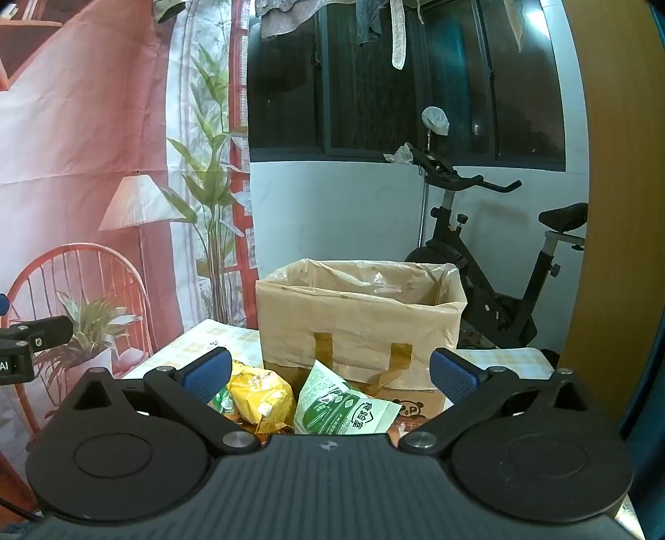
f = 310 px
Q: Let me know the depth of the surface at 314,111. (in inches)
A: About 60 in.
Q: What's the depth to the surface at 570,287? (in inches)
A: About 42 in.
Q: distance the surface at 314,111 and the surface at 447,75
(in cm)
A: About 98 cm.
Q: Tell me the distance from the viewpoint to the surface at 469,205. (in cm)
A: About 154 cm.
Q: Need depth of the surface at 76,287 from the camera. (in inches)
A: About 19 in.
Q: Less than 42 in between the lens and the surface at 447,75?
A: No.
